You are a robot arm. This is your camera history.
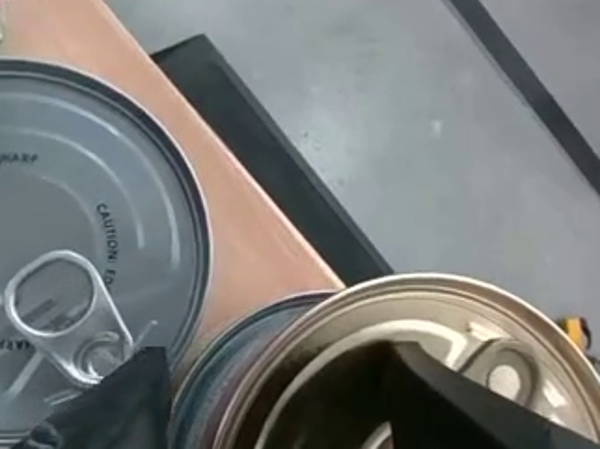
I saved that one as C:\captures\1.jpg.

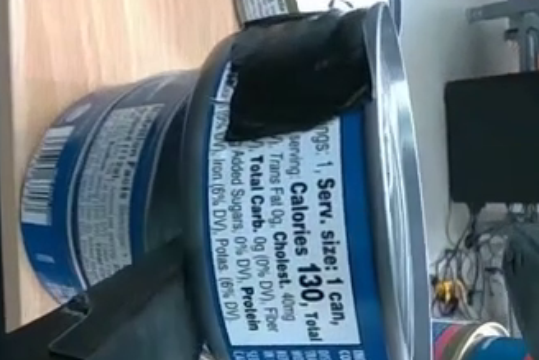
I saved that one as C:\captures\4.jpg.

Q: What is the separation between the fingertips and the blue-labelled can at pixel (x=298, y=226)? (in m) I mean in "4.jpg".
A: 0.028
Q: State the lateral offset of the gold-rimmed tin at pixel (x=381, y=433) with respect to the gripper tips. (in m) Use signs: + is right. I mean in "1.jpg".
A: 0.014
